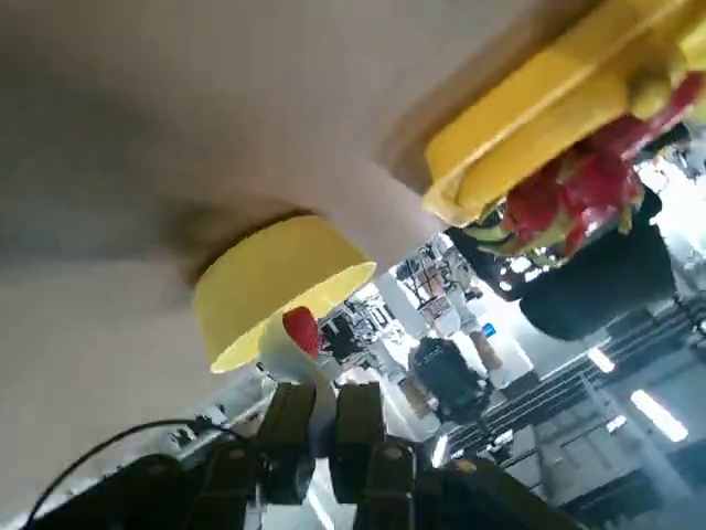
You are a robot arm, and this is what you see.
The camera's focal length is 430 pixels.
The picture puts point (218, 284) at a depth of 22.5 cm.
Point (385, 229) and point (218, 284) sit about 21.8 cm from each other.
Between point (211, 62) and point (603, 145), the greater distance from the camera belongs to point (603, 145).
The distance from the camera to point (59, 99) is 10.1 cm.
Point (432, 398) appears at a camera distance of 223.4 cm.
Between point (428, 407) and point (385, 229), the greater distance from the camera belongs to point (428, 407).
